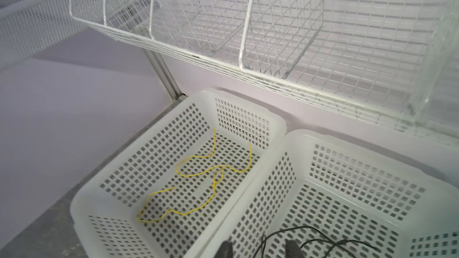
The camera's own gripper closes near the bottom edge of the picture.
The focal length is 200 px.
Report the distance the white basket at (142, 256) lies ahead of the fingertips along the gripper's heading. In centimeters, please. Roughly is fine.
About 15 centimeters along the axis.
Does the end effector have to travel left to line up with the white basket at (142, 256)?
Yes
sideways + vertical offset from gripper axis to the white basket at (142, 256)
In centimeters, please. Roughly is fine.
Shift 19 centimeters to the left and 23 centimeters down.
